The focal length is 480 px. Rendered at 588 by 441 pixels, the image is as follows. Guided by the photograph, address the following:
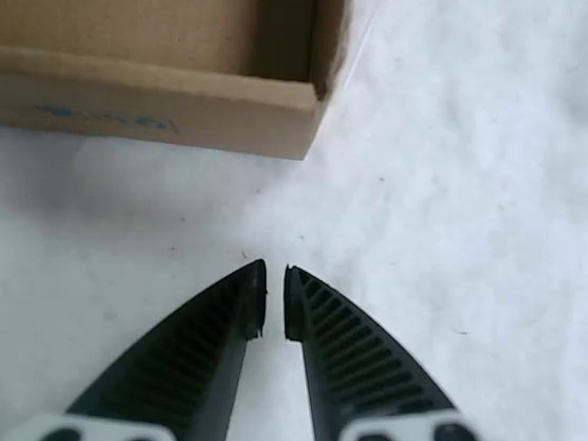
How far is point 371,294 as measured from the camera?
160 millimetres

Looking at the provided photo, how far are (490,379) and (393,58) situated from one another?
0.375 feet

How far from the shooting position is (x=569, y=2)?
172mm

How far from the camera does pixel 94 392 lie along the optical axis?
8.9cm

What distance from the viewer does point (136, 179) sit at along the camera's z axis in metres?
0.165

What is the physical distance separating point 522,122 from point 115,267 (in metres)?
0.149

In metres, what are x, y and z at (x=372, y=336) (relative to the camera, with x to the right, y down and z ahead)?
(0.018, 0.026, 0.107)

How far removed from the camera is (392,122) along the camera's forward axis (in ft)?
0.545

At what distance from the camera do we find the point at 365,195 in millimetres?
164

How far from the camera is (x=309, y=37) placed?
0.530 ft

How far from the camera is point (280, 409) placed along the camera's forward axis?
0.157 m

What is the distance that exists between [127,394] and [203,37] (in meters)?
0.119

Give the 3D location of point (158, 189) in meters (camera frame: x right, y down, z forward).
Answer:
(-0.047, -0.011, 0.165)

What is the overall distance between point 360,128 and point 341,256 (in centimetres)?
4.5

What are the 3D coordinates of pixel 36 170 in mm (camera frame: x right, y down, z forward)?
(-88, -17, 165)

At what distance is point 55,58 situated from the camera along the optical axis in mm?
99

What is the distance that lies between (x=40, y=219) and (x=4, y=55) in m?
0.078

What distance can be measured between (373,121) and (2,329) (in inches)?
5.64
